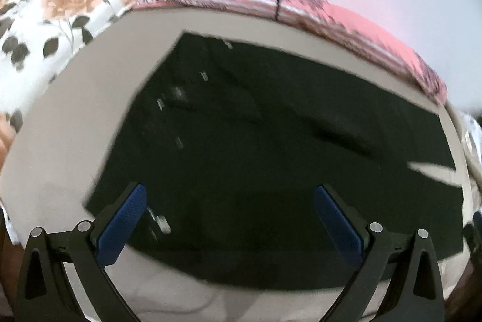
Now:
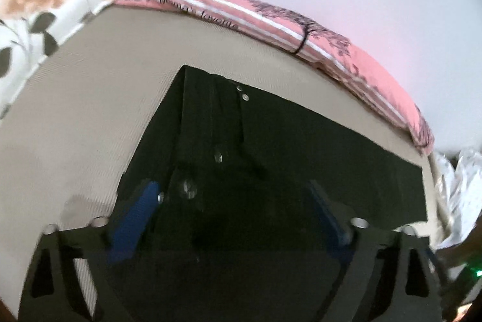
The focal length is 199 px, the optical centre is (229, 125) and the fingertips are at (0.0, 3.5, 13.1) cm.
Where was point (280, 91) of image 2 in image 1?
[263, 43]
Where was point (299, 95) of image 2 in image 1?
[281, 44]
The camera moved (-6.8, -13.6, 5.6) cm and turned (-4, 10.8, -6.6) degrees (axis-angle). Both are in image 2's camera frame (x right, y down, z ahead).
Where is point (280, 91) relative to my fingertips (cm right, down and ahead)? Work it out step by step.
Same point in image 1: (263, 43)
Lens distortion: too large to triangulate
Depth ~ 32.1 cm
Right of the camera ~ 8.6 cm
Down from the camera ~ -5.6 cm
From the fingertips = (right, down, depth) - fingertips = (8.6, -5.6, 32.1) - (0.0, 3.5, 13.1) = (8.6, -9.1, 19.0) cm
Would closing now pinch that exact spot? no
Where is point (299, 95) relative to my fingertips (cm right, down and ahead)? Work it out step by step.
Same point in image 1: (281, 44)
Lens distortion: too large to triangulate
Depth ~ 33.4 cm
Right of the camera ~ 12.4 cm
Down from the camera ~ -5.3 cm
From the fingertips = (right, down, depth) - fingertips = (12.4, -5.3, 33.4) - (0.0, 3.5, 13.1) = (12.4, -8.8, 20.3) cm
Would closing now pinch that exact spot? no
